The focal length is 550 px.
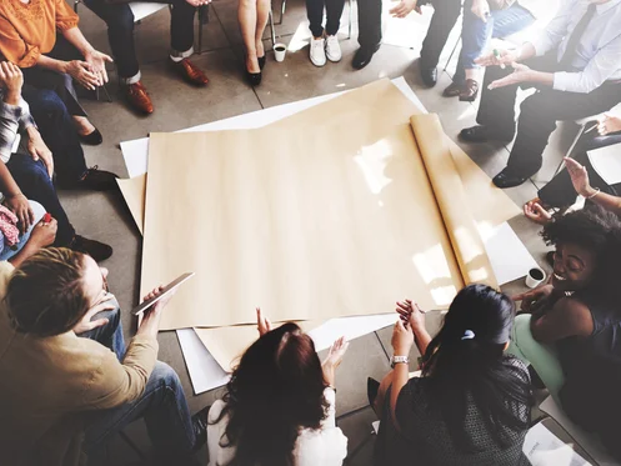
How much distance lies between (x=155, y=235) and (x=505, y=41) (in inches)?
103

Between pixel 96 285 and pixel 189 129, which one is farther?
pixel 189 129

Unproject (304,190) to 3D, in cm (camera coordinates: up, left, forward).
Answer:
(23, 3, 297)

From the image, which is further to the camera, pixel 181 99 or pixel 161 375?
pixel 181 99

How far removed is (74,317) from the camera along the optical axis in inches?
59.4

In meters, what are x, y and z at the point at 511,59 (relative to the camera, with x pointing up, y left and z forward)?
(0.93, -1.07, 2.97)

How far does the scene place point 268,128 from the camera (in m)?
3.27

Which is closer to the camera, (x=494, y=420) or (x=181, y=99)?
(x=494, y=420)

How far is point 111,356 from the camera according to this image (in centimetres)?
161

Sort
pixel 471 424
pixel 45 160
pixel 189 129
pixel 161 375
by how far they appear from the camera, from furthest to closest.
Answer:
pixel 189 129
pixel 45 160
pixel 161 375
pixel 471 424

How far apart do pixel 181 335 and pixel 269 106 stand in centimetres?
159

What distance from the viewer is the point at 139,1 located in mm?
3209

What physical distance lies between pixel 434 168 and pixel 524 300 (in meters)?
0.92

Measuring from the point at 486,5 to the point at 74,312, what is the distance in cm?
282

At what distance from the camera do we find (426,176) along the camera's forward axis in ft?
10.0

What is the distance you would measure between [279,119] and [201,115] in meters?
0.47

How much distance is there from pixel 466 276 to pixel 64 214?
191cm

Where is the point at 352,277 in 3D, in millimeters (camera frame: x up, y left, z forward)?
(-215, -203, 2657)

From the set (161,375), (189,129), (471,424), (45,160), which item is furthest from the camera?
(189,129)

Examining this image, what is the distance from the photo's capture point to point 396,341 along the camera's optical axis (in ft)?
6.80

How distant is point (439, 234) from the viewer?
2816mm

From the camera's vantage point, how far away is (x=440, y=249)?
2.76m

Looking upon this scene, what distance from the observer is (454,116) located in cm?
343
